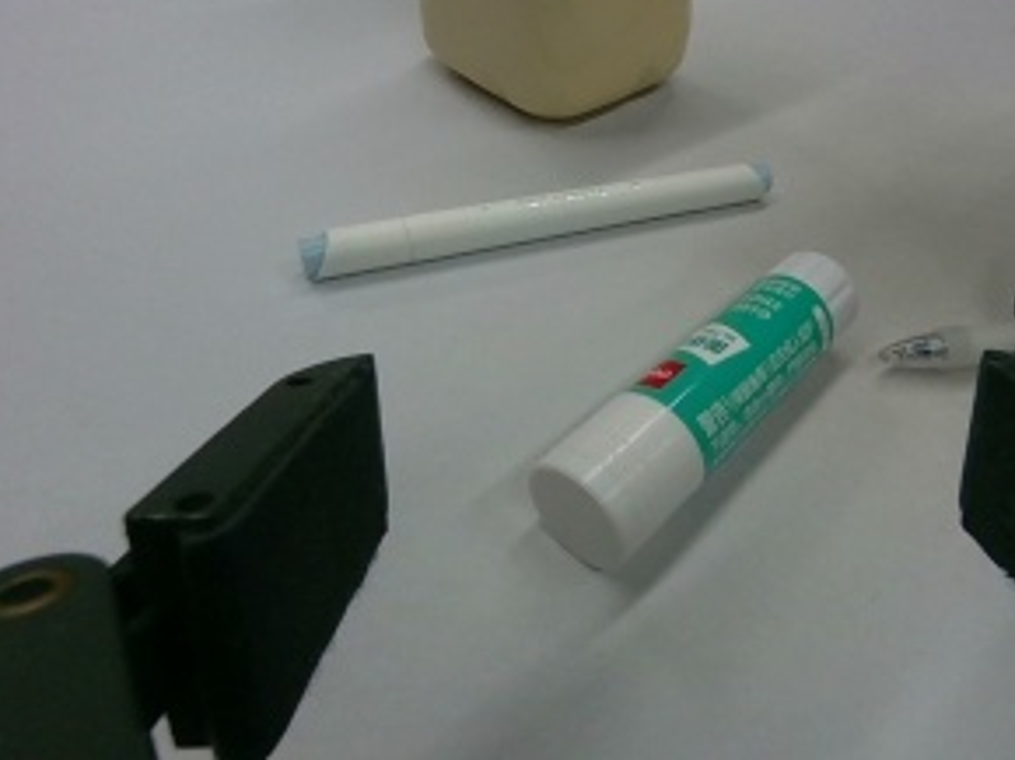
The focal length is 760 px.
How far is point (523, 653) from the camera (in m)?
0.142
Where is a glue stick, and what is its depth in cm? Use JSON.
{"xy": [628, 464], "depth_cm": 14.7}
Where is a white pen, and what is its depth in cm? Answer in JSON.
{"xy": [428, 236], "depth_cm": 21.1}
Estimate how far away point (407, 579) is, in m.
0.150
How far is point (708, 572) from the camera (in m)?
0.158
